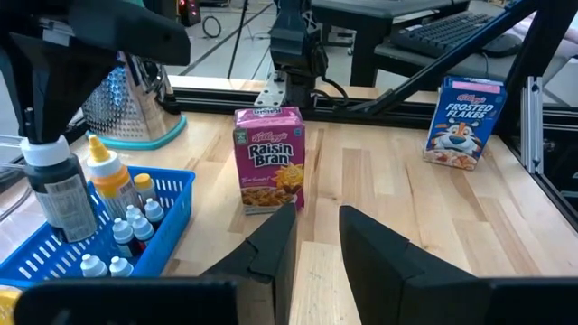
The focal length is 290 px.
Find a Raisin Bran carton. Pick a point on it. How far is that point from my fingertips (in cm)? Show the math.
Where the fingertips would meet: at (318, 216), depth ≈ 11.0 cm
Raisin Bran carton: at (270, 158), depth ≈ 31.3 cm
Ahead = object depth - fingertip depth = 31.3 - 11.0 = 20.3 cm
Right of the fingertips ≈ -3.3 cm
Down from the fingertips ≈ -2.6 cm
Distance = sqrt(ahead^2 + right^2 + down^2) = sqrt(20.3^2 + (-3.3)^2 + (-2.6)^2) = 20.7 cm
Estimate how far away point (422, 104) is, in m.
0.570
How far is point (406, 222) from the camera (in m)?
0.351
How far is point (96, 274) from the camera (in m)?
0.254
